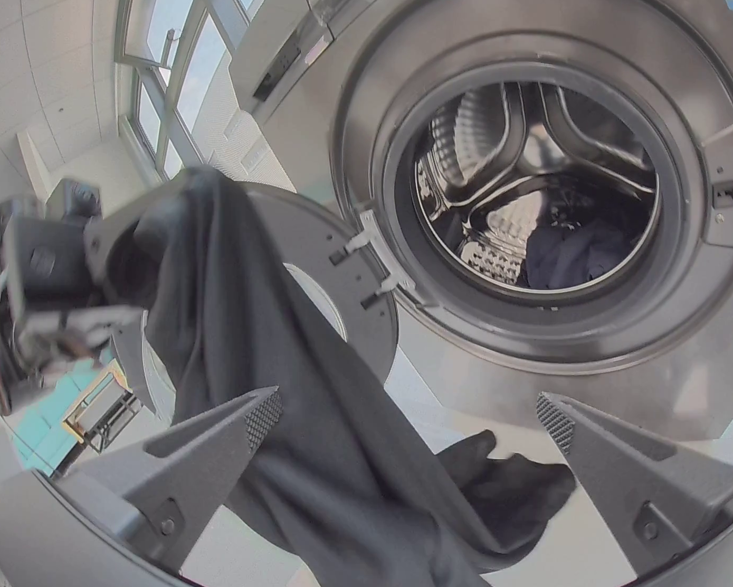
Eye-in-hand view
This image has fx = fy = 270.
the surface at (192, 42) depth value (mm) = 1246
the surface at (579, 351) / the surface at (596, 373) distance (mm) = 44
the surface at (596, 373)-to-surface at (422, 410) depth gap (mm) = 422
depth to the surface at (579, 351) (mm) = 293
